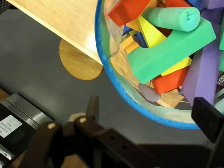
Q: Taking depth into account, what's the distance between the big green block at [173, 49] and the long purple block at [203, 72], in cm?
A: My estimate is 8.1 cm.
Q: Tell me the distance from the camera to the green cylinder at [171, 19]. (Unit: cm)
A: It's 29.1 cm away.
Q: I want to know how far the green cylinder at [171, 19] is from the spot at [158, 60]. (Unit: cm)
A: They're about 7.3 cm apart.
